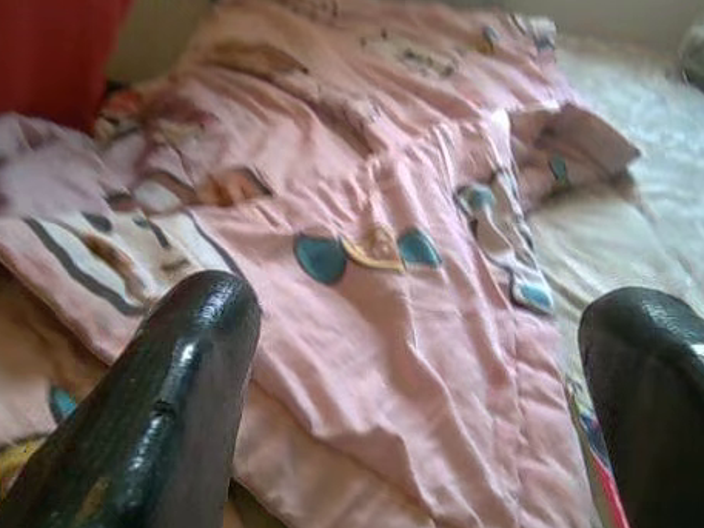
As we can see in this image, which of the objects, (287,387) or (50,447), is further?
(287,387)

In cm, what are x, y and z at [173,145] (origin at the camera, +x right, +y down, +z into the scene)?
(-19.0, -12.6, 67.6)

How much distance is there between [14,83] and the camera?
560 millimetres

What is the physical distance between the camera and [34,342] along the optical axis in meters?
0.324

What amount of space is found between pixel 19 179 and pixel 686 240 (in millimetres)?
715

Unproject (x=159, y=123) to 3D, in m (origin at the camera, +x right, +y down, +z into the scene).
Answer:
(-0.229, -0.167, 0.757)

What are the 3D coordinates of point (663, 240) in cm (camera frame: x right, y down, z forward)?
(37.7, -2.8, 73.8)

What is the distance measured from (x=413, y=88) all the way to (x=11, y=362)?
75.4 cm

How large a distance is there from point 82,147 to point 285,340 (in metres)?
0.409

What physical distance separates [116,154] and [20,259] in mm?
401

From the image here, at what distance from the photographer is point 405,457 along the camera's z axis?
377mm

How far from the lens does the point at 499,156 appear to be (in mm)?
675

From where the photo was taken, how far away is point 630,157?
835 millimetres

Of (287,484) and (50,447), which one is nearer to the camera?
(50,447)

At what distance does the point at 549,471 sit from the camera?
1.311 ft

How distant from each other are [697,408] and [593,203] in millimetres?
777

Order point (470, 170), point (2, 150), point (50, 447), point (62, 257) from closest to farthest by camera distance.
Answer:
point (50, 447), point (62, 257), point (2, 150), point (470, 170)

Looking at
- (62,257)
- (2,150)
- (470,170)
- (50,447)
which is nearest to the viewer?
(50,447)

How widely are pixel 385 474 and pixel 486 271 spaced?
24.4 centimetres

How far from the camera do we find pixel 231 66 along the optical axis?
3.002 feet

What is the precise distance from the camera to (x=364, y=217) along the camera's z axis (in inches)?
22.35

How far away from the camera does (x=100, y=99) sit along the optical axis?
782 mm

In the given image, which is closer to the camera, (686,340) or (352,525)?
(686,340)
